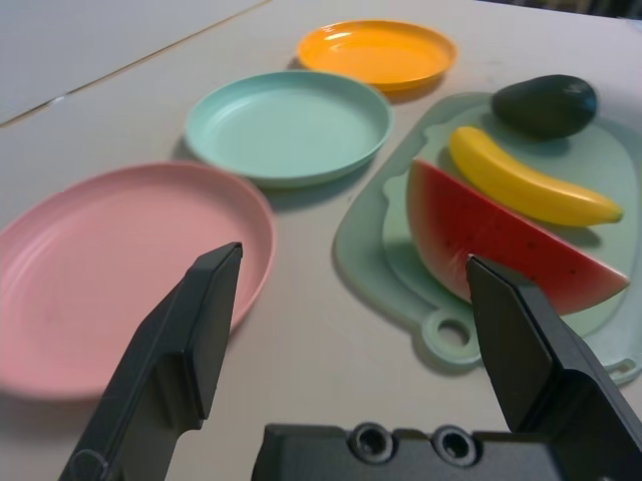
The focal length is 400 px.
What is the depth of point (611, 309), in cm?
24.5
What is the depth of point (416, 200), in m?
0.254
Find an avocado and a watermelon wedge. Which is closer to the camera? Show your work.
Avocado: at (547, 107), depth ≈ 35.9 cm
Watermelon wedge: at (455, 222), depth ≈ 23.9 cm
Comparison: 23.9 < 35.9
Closer: watermelon wedge
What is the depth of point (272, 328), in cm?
25.1
